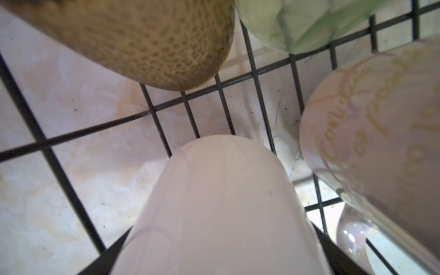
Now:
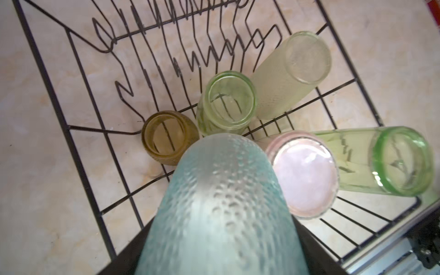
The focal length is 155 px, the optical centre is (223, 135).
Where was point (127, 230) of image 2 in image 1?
[99, 188]
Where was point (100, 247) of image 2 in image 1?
[64, 203]
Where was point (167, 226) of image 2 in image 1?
moved
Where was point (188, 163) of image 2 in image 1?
moved
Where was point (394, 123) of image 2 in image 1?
out of view
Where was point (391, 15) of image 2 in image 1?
out of view
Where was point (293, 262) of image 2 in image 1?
moved
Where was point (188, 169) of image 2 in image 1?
moved
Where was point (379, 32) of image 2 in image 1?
out of view
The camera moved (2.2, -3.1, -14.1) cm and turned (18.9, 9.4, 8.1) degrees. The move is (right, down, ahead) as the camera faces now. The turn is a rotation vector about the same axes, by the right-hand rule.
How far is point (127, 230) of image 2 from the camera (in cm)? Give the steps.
Same point in image 1: (99, 188)
Lens distortion: small, but non-square pixels can throw off triangulation
Depth by eye: about 24.6 cm
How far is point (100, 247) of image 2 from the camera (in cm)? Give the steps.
Same point in image 1: (64, 203)
Lens distortion: small, but non-square pixels can throw off triangulation
Depth by eye: about 23.8 cm
